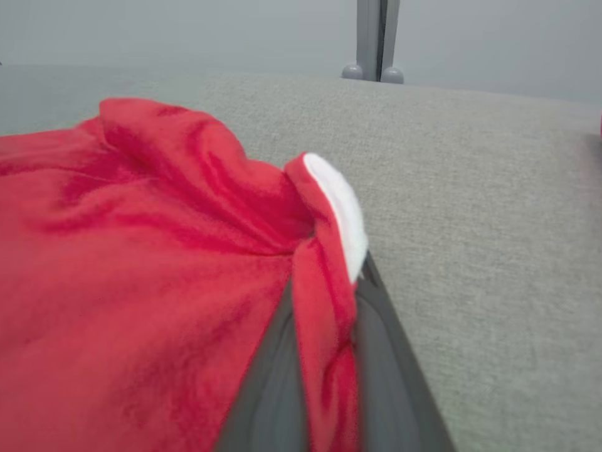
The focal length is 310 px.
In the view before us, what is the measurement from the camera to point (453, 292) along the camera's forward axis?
0.129m

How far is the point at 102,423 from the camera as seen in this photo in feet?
0.326

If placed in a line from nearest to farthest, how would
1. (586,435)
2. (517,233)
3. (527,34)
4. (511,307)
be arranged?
(586,435)
(511,307)
(517,233)
(527,34)

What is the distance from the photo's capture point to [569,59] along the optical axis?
393 mm

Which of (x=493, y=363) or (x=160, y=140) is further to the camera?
(x=160, y=140)

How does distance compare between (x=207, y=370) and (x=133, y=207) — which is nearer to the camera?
(x=207, y=370)

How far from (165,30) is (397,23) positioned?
1.428 feet

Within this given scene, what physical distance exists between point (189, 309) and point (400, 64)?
525mm

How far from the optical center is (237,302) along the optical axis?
122 millimetres

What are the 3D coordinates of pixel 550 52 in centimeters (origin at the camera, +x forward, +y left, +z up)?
(39.7, -36.6, 25.8)

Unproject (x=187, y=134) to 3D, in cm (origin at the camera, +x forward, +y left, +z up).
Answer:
(15.6, 5.6, 4.5)

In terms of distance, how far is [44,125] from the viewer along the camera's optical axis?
0.853 ft

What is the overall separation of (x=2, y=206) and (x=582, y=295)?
27.8 centimetres

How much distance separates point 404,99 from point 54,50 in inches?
34.47

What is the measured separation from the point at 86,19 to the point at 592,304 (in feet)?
2.910

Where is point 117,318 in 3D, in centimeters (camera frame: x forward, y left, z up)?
(12.4, 7.0, -3.5)

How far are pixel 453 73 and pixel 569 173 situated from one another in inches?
15.27

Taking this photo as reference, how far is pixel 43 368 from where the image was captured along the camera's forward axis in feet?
0.383

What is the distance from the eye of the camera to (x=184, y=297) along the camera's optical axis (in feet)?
0.414

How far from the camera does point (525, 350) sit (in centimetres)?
11.1

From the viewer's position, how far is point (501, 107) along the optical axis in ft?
0.728

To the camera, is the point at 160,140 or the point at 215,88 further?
the point at 215,88

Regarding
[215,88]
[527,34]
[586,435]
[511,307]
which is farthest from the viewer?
[527,34]
